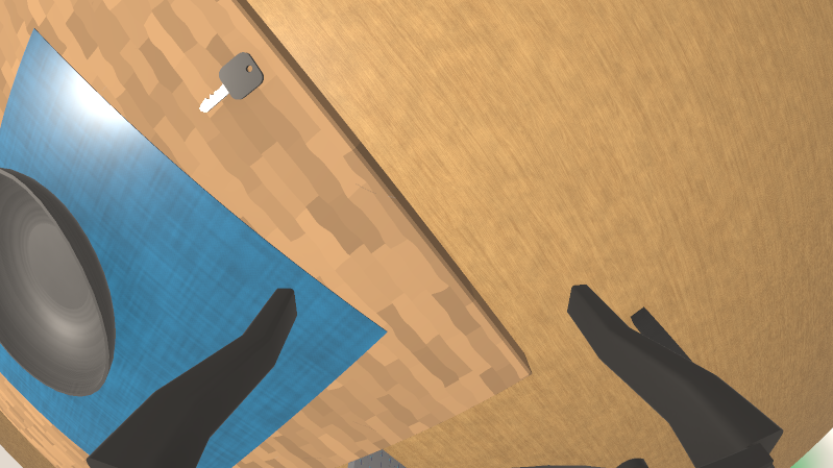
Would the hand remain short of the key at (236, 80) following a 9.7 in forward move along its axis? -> No.
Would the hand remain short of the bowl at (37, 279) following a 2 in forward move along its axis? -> Yes.
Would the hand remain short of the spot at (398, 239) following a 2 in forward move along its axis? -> Yes.
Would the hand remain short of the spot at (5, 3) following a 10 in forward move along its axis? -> No.
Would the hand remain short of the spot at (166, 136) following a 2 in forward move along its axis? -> Yes.
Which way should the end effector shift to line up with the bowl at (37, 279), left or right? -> Left.
